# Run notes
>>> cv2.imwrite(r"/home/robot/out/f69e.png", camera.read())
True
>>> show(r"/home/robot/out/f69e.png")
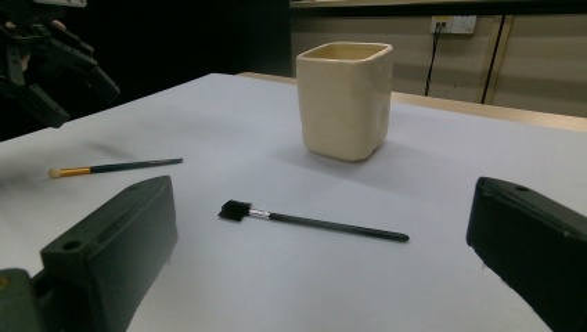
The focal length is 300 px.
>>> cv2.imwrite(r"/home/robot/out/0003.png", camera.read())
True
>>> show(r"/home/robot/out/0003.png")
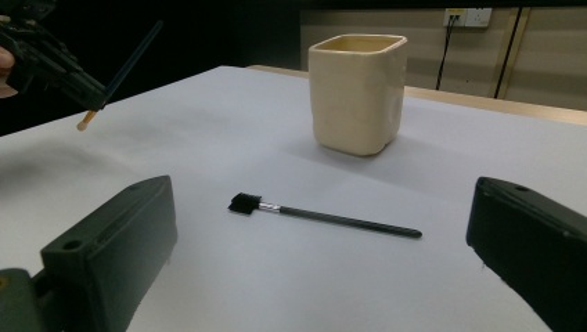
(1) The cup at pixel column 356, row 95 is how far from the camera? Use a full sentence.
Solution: The distance between the camera and the cup at pixel column 356, row 95 comes out to 281 mm.
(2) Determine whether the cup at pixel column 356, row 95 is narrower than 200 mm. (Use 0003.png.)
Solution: yes
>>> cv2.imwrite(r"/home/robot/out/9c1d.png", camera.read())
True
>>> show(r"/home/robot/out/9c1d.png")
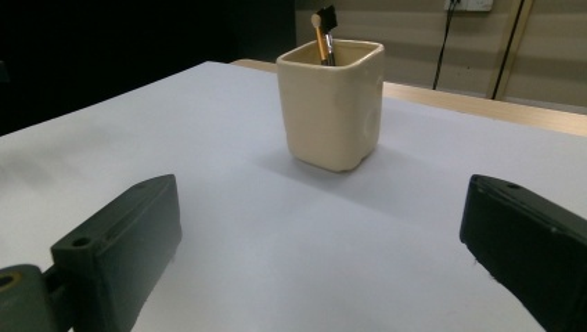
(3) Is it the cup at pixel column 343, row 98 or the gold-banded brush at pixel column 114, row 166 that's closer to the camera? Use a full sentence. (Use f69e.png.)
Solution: In the comparison between the cup at pixel column 343, row 98 and the gold-banded brush at pixel column 114, row 166, the closer to the camera is the cup.
